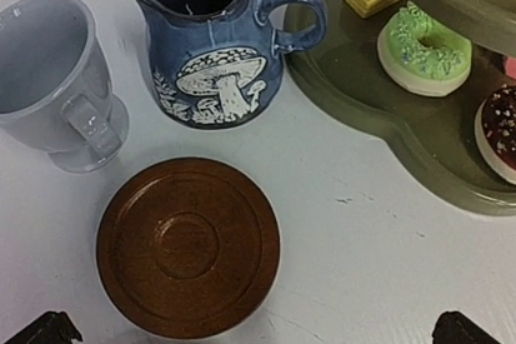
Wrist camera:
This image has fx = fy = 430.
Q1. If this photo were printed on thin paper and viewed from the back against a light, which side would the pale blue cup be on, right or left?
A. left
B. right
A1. B

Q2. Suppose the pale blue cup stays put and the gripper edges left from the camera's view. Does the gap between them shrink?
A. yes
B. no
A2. A

